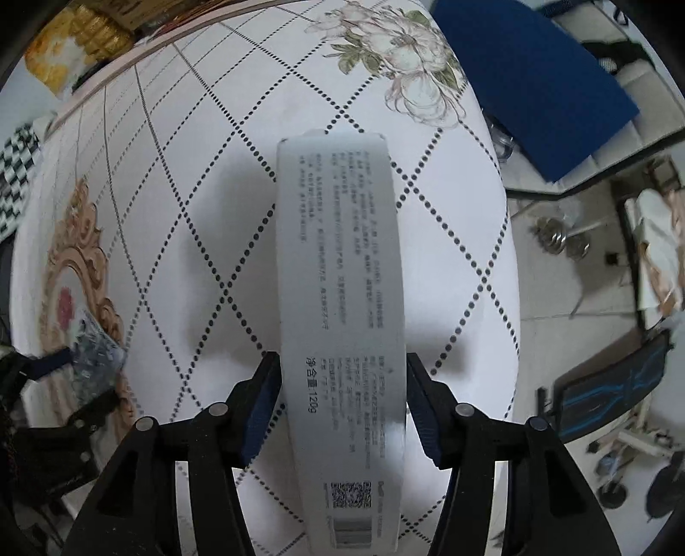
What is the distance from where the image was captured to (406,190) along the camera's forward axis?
131 mm

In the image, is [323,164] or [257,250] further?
[257,250]

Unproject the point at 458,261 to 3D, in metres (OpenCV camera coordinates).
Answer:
(0.060, -0.015, 0.125)

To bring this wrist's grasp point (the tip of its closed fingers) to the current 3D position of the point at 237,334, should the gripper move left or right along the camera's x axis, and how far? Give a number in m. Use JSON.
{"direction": "left", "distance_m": 0.058}

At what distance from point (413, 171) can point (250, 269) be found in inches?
4.10

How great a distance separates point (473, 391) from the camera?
0.119m

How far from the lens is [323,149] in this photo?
0.091 metres

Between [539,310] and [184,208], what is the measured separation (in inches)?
45.00

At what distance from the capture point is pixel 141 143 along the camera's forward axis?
150 millimetres

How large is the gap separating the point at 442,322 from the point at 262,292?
0.094 meters

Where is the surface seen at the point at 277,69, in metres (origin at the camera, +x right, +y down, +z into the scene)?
(-0.047, -0.167, 0.141)

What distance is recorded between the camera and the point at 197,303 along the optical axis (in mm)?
139

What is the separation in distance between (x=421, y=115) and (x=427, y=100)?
0.052 ft

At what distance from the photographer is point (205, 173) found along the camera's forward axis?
14.3cm

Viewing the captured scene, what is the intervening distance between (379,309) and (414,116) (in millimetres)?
127

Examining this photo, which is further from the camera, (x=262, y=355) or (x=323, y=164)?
(x=262, y=355)

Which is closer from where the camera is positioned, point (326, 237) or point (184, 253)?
point (326, 237)

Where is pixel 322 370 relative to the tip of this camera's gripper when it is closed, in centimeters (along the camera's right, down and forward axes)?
(-0.7, -0.9, -4.1)

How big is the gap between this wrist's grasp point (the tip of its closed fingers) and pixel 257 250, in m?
0.075

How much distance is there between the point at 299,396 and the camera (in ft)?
0.293

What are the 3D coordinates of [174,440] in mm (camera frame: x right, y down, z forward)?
(-50, 45, 58)

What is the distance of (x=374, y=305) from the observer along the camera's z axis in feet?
0.292

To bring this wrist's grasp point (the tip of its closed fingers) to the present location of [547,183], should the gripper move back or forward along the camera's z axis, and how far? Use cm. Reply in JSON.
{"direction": "forward", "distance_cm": 29.7}

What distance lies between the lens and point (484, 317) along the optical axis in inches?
4.79

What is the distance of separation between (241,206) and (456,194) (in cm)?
12.1
